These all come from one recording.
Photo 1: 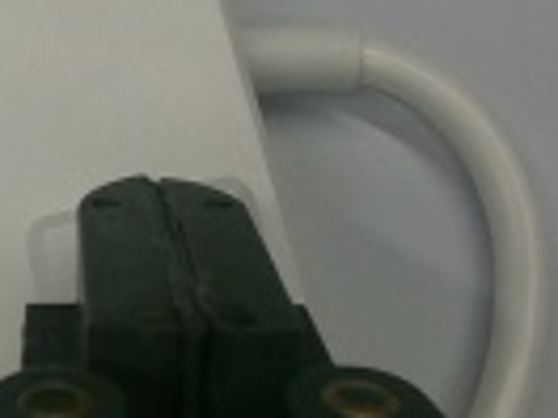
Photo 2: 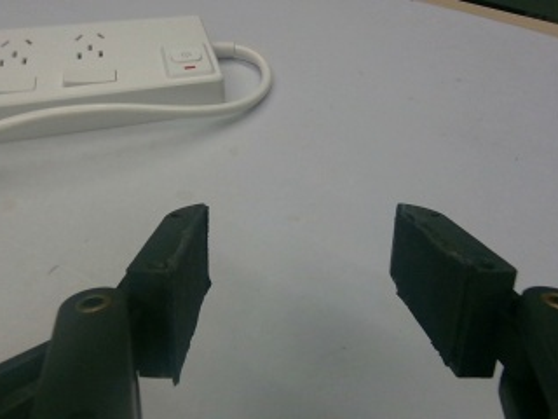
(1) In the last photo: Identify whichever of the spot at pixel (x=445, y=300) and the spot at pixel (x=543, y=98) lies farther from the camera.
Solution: The spot at pixel (x=543, y=98).
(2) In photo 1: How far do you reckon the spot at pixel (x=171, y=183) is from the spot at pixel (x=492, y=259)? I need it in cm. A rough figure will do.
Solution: 6 centimeters or so.
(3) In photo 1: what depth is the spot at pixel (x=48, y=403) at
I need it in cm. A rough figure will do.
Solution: The depth is 7 centimeters.
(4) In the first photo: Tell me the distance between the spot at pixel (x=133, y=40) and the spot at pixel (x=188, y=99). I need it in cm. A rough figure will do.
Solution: roughly 1 centimeter
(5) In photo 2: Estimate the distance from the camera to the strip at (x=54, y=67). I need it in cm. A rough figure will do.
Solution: 22 centimeters or so.
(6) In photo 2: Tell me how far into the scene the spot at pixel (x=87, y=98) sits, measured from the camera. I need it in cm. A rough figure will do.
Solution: Somewhere near 21 centimeters.
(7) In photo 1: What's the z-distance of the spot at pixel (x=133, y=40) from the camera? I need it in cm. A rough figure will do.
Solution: Approximately 12 centimeters.
